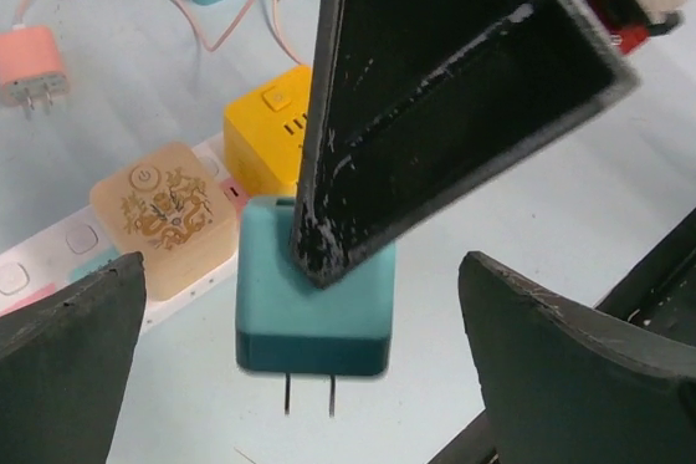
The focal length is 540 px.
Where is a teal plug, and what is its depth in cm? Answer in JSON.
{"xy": [312, 332], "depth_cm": 13.6}
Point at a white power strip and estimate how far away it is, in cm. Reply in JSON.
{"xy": [71, 249], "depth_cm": 30.5}
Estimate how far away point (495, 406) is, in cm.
12.2
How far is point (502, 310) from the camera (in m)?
0.116
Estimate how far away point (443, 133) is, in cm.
11.4
